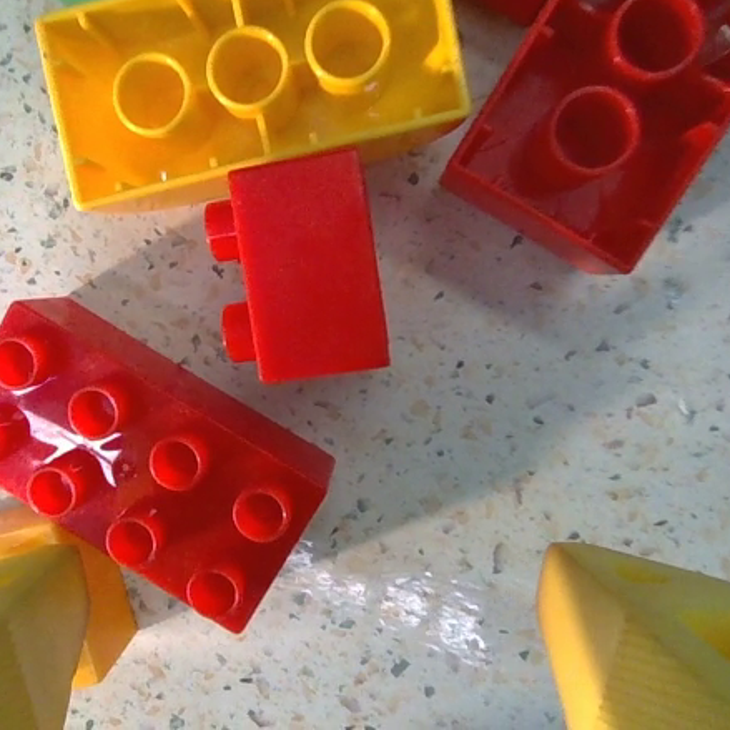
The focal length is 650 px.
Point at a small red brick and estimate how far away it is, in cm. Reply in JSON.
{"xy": [300, 265], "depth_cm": 9.3}
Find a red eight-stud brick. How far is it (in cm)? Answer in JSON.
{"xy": [140, 454], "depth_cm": 11.1}
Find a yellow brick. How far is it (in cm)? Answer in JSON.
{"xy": [250, 82], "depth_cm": 10.6}
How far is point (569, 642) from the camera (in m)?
0.09
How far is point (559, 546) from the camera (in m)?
0.09
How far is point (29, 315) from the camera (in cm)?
11.1
